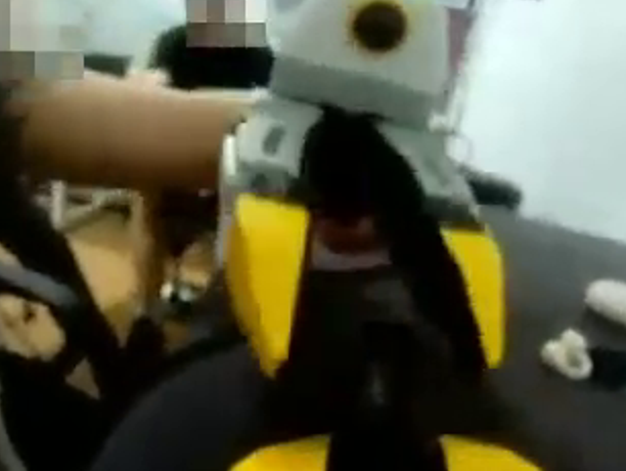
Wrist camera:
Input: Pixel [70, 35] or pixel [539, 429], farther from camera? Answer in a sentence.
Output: I think pixel [70, 35].
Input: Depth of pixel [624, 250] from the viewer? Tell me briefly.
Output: 60.0 centimeters.
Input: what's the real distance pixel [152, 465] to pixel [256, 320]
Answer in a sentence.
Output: They're about 5.9 centimeters apart.
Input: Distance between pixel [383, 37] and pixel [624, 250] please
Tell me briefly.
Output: Approximately 67.4 centimeters.
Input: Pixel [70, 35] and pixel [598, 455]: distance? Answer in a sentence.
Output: I get 334.0 centimeters.
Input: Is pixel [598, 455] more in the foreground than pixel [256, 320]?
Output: no
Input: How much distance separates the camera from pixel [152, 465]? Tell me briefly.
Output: Close to 10.8 centimeters.
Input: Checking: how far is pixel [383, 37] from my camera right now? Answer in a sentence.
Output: I'd estimate 16.3 centimeters.
